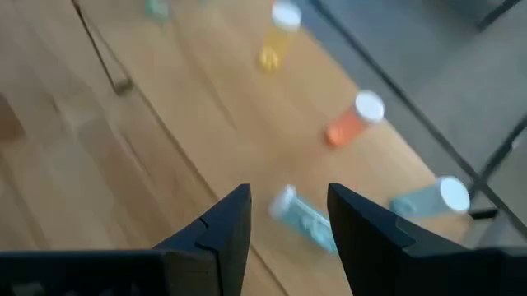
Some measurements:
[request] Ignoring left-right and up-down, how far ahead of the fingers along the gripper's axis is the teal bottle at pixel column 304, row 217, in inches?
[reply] Around 4 inches.
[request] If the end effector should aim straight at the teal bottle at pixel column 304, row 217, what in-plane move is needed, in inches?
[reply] Right by 1 inch / down by 3 inches.
